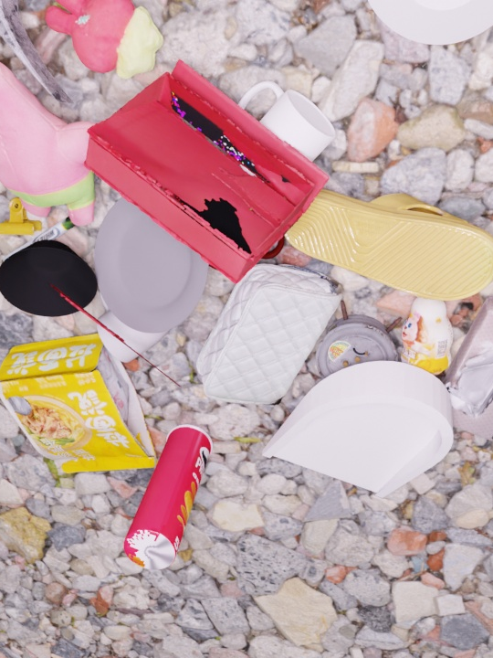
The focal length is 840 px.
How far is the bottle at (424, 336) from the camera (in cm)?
104.1
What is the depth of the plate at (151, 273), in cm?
103.5
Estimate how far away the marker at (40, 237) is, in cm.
108.4
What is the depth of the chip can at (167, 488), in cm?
113.1
